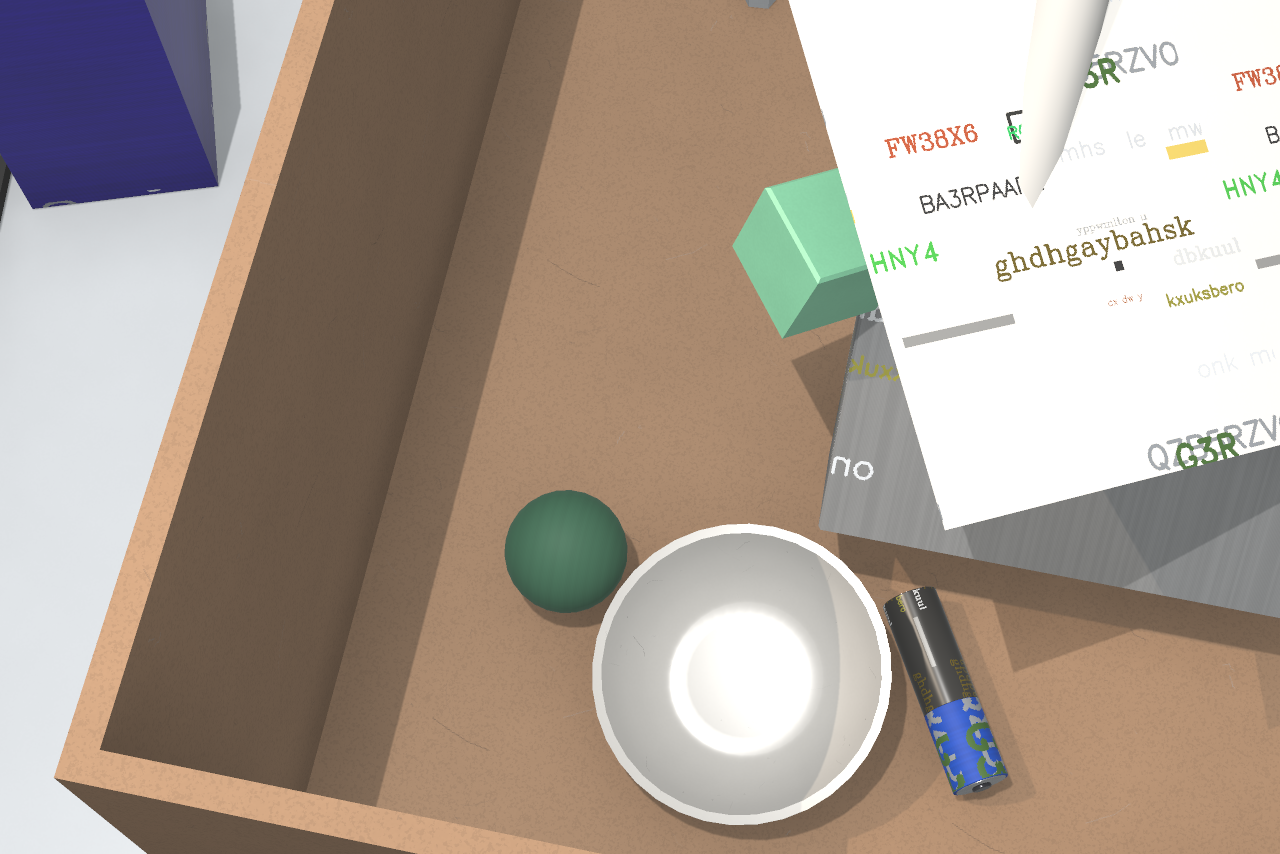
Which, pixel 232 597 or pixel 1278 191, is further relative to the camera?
pixel 1278 191

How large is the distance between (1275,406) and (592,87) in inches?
11.41

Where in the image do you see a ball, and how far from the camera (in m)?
[566, 551], 0.632 m

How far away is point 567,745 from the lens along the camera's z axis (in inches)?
25.50

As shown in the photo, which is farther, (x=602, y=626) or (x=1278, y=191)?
(x=602, y=626)

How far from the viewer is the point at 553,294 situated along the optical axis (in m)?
0.71

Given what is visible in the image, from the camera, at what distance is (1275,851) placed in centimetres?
63.4

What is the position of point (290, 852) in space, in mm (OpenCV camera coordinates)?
(-79, 96, 453)

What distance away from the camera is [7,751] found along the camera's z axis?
0.65 meters

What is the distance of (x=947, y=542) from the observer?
62.5 centimetres

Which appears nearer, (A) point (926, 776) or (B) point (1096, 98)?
(B) point (1096, 98)

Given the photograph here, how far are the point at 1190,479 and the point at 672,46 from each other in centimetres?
26.3

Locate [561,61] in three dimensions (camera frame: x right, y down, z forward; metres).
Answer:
(-0.029, -0.136, 0.746)

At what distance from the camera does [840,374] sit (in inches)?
27.46

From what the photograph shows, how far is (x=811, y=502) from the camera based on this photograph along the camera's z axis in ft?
2.23

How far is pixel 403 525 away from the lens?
67.6 cm

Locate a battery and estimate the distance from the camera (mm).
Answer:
(945, 691), 636 mm

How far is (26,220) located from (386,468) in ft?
0.56

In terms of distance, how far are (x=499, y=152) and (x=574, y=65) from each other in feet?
0.15
